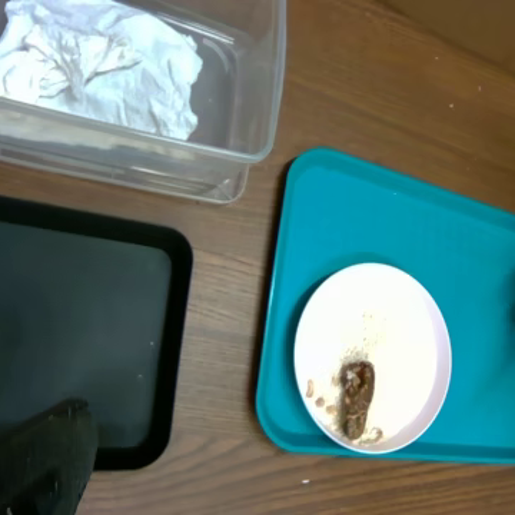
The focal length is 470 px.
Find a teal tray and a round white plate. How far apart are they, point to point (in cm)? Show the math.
Teal tray: at (366, 215), depth ≈ 51.5 cm
Round white plate: at (372, 308), depth ≈ 48.4 cm
Difference across the image ≈ 9.9 cm
Depth difference = 51.5 − 48.4 = 3.1 cm
Straight-line distance = √(difference across the image² + depth difference²) = √(9.9² + 3.1²) = 10.4 cm
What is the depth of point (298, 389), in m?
0.438
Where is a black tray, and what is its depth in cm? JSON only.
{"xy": [23, 293], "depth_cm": 35.6}
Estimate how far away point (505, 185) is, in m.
0.631
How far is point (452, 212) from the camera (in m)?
0.573
